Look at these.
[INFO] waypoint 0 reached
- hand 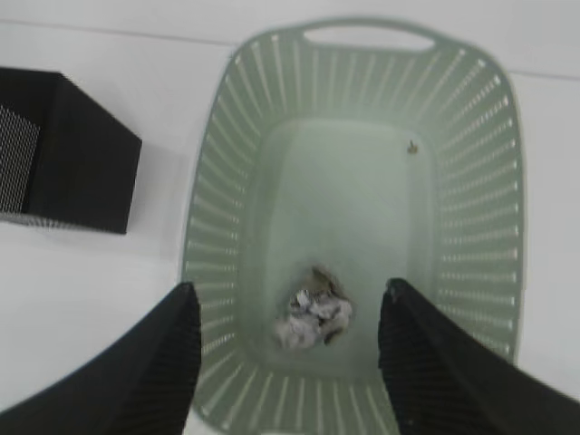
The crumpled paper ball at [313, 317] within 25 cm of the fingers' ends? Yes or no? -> yes
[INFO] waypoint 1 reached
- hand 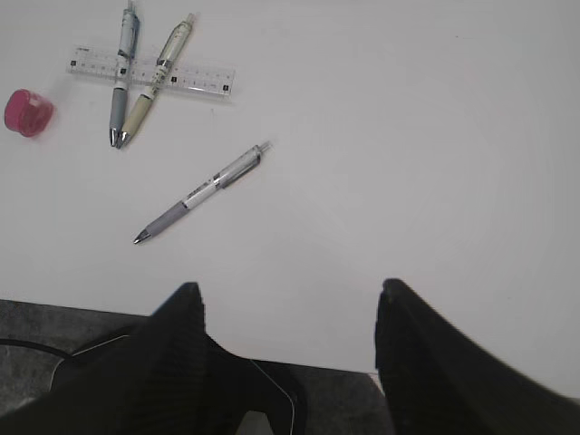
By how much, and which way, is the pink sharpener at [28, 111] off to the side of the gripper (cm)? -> left: 22.8 cm
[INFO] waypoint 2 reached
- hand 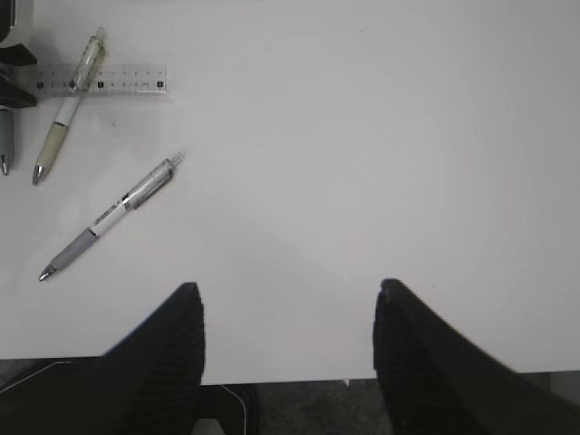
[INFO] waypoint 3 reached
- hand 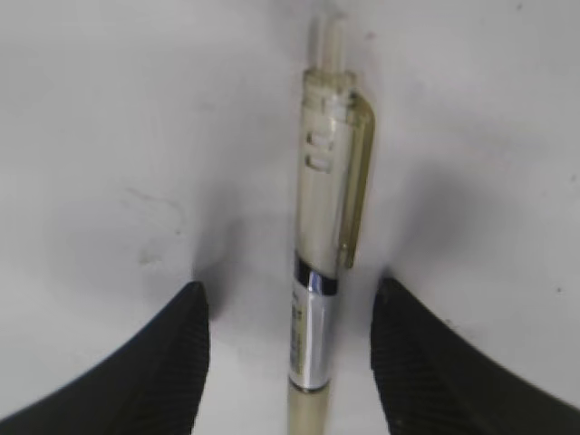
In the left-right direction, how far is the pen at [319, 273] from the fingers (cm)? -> right: 0.7 cm
